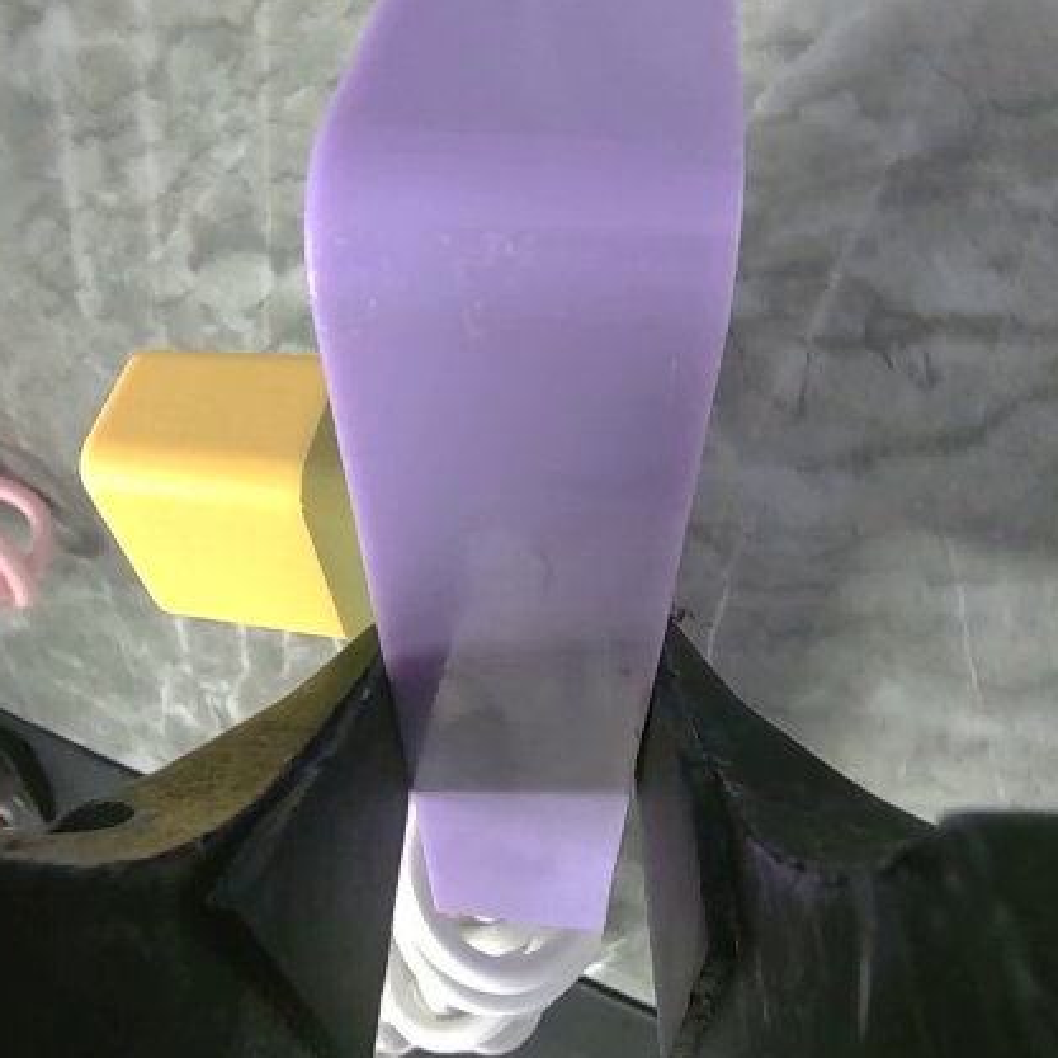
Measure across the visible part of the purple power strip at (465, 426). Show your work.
True size ≈ 3.0 cm
Edge pixels: (335, 416), (700, 446)
Apparent size = sqrt((700 - 335)^2 + (446 - 416)^2) = 366 px
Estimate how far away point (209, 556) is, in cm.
14.2
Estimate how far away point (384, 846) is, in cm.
11.6
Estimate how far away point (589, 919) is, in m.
0.18
